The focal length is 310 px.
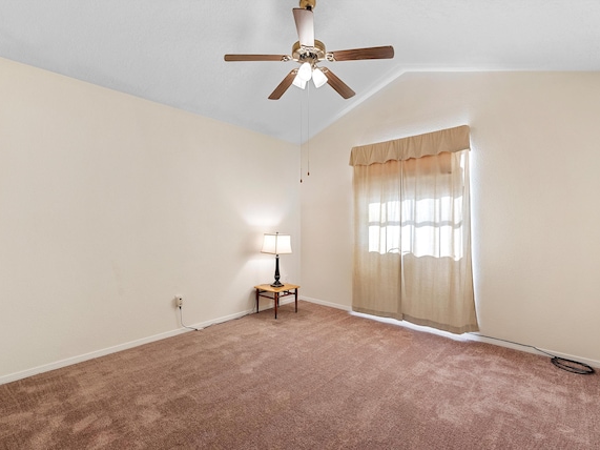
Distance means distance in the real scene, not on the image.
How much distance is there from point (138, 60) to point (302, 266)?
3386 millimetres

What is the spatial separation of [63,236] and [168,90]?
1.67m

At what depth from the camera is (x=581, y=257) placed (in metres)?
2.71

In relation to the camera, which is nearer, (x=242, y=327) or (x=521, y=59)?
(x=521, y=59)

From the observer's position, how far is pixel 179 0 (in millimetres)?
2170

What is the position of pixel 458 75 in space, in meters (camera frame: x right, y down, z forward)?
(1.71, -1.61, 3.38)

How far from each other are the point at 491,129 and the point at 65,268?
13.8ft

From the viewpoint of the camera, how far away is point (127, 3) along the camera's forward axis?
215 centimetres

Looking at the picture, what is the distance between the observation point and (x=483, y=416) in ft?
6.56

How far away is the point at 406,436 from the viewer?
1819 mm

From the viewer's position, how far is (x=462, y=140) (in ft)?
10.7

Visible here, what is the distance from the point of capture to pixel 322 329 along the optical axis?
3599 mm

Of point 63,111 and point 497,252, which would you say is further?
point 497,252

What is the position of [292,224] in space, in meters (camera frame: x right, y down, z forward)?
(-0.12, -0.01, 4.82)

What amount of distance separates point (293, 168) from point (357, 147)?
43.6 inches

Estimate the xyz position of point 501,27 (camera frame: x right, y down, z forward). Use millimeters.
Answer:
(1548, -1512, 2414)

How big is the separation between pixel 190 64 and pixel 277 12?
0.94 m

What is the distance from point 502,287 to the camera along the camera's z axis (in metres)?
3.11

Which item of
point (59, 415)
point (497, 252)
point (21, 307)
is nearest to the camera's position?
point (59, 415)

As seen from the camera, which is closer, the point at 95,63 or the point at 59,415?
the point at 59,415

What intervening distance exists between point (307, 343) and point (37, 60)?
3.40 m

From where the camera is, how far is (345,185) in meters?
4.41

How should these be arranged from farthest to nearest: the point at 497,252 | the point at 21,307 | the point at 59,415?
1. the point at 497,252
2. the point at 21,307
3. the point at 59,415
